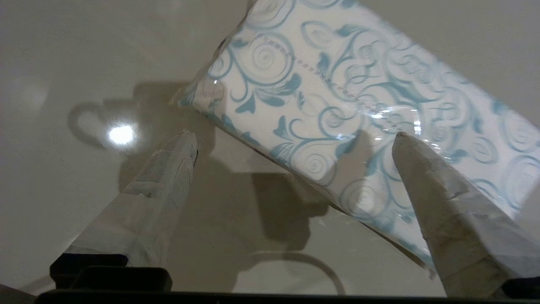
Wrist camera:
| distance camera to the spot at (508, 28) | 216 millimetres |
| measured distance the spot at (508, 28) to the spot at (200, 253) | 287 millimetres |
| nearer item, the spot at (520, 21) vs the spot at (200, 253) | the spot at (200, 253) |
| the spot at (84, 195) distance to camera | 175 millimetres |
